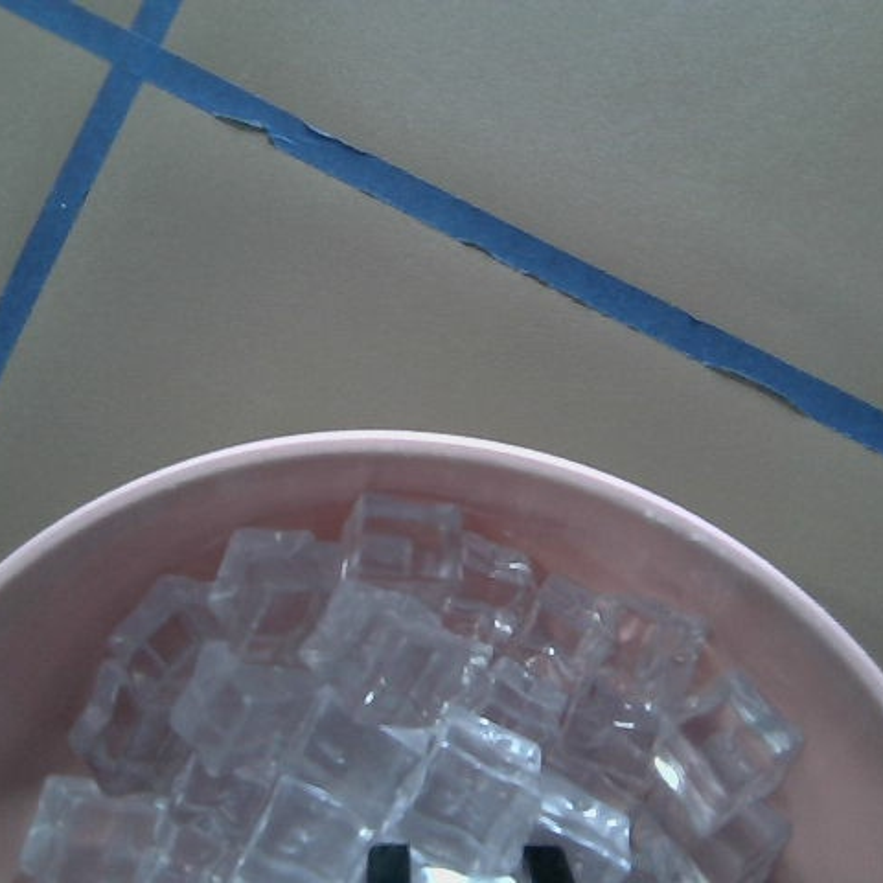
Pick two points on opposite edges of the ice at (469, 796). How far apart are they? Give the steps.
Real span ~ 2.3 cm
Edges: (423, 775), (529, 825)
Span in the image = sqrt((529 - 423)**2 + (825 - 775)**2) = 117 px
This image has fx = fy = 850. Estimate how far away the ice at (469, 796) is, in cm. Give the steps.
Distance from the camera = focal length * real span / span in the image = 850 * 2.3 / 117 = 16.7 cm
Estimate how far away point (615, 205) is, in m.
0.227
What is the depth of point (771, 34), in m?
0.222
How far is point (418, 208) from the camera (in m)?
0.232
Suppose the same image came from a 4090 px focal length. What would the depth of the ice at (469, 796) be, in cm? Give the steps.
Distance from the camera = focal length * real span / span in the image = 4090 * 2.3 / 117 = 80.4 cm
